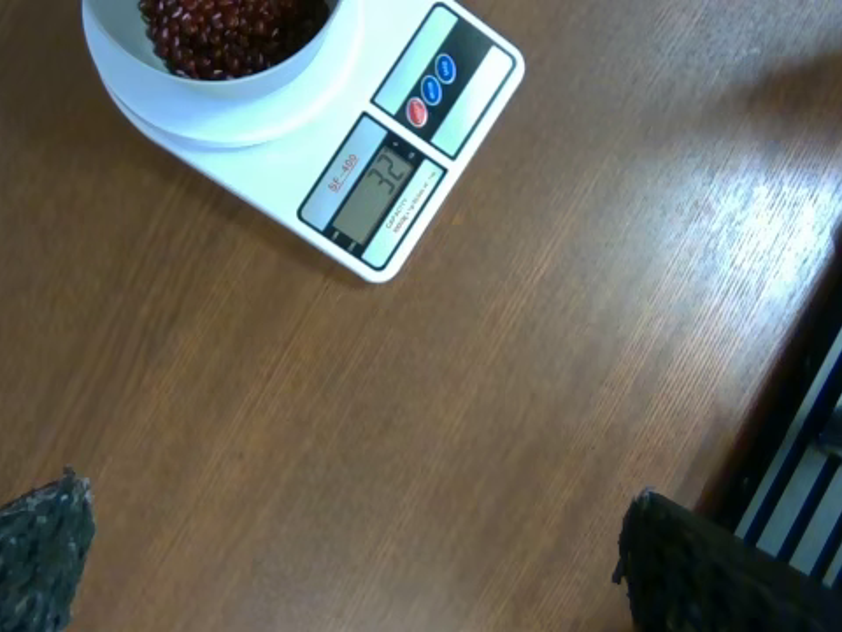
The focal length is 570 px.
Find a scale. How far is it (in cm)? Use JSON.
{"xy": [342, 150], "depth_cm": 30.4}
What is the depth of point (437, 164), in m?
0.311
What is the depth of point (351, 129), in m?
0.305
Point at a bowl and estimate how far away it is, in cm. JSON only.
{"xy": [125, 34], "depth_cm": 25.4}
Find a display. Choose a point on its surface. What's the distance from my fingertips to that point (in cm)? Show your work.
Where the fingertips would meet: pixel (360, 519), depth ≈ 9.5 cm
Display: pixel (390, 169), depth ≈ 30.8 cm
Forward = object depth − fingertip depth = 30.8 − 9.5 = 21.3 cm
Right of the fingertips ≈ 1.4 cm
Down from the fingertips ≈ -11.4 cm
Straight-line distance = √(forward² + right² + down²) = √(21.3² + 1.4² + (-11.4)²) = 24.2 cm
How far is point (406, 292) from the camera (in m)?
0.324
